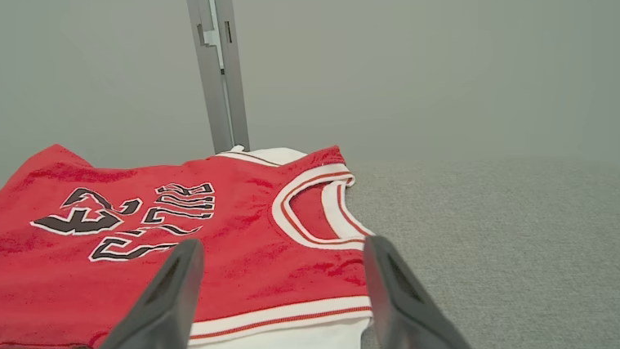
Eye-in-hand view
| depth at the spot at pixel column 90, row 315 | 0.237 m |
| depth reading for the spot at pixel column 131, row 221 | 0.343 m |
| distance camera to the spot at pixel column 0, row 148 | 0.809 m |
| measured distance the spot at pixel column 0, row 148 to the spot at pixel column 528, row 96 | 1.052 m |
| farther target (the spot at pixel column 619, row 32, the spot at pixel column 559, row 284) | the spot at pixel column 619, row 32 |
